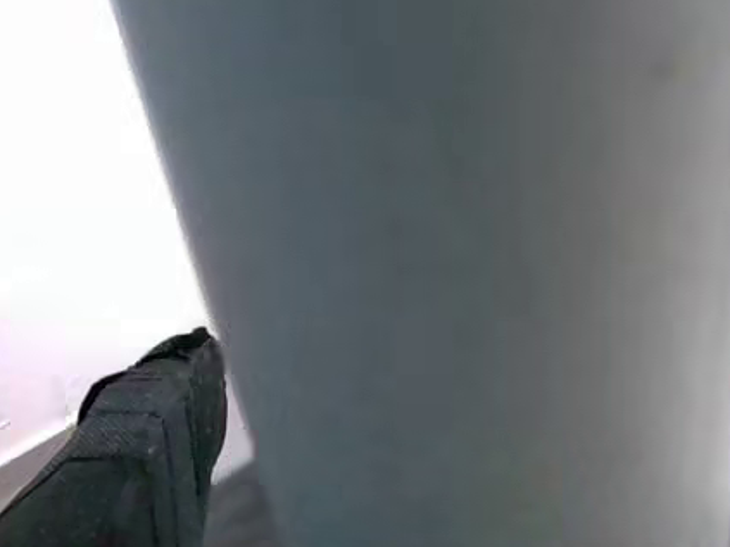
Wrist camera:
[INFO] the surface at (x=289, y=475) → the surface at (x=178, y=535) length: 2.1 centimetres
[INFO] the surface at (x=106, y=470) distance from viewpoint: 6.7 centimetres
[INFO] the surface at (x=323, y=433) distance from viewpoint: 6.1 centimetres
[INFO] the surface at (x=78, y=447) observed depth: 6.9 centimetres
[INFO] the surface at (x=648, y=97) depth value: 4.7 centimetres
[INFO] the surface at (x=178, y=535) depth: 7.6 centimetres
